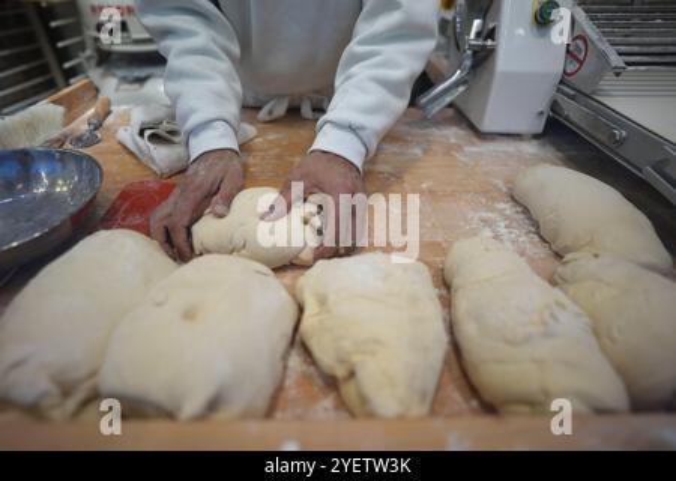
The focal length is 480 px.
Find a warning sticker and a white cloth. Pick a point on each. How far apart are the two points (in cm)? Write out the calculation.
Warning sticker: pixel (576, 56), depth ≈ 85.6 cm
White cloth: pixel (162, 139), depth ≈ 89.4 cm
Offset across the image ≈ 75.9 cm
Depth offset = 89.4 − 85.6 = 3.8 cm
Distance = √(offset across the image² + depth offset²) = √(75.9² + 3.8²) = 76.0 cm
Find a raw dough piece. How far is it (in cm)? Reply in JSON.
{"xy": [203, 341], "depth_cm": 48.7}
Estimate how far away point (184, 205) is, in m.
0.69
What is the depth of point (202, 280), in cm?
55.9
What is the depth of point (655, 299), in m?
0.53
